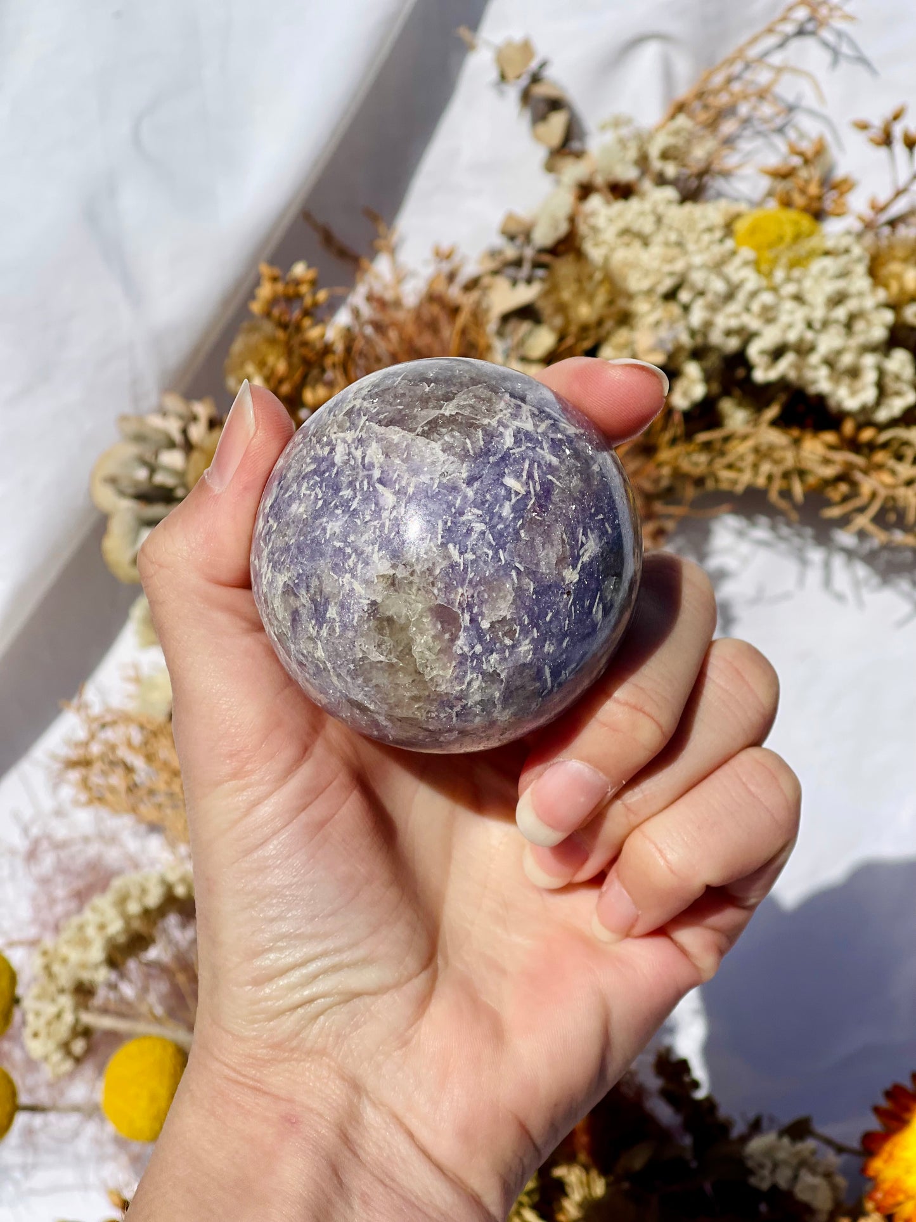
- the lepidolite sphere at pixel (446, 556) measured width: 0.06 m
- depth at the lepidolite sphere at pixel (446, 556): 0.20 m
